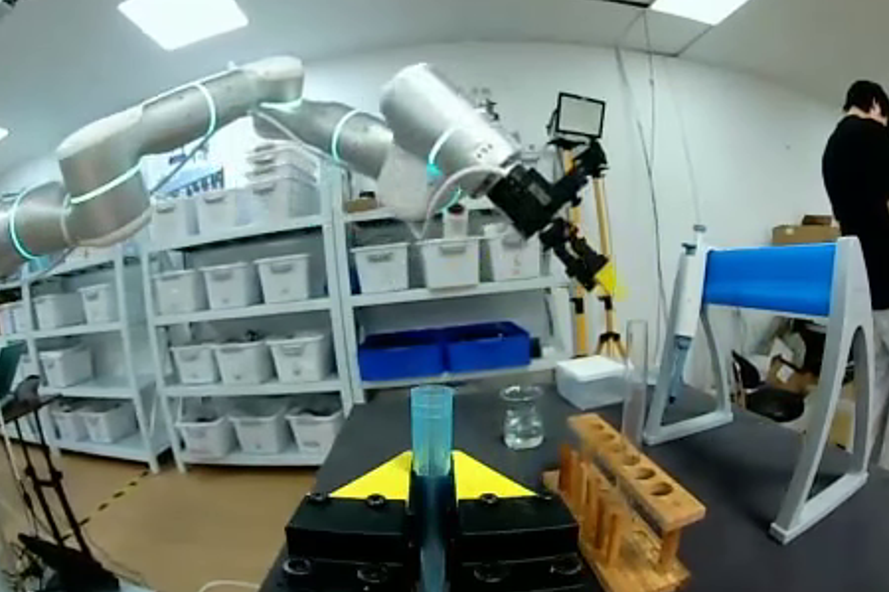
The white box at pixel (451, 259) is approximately 0.8 ft in width.
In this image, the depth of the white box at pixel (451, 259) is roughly 6.4 ft.
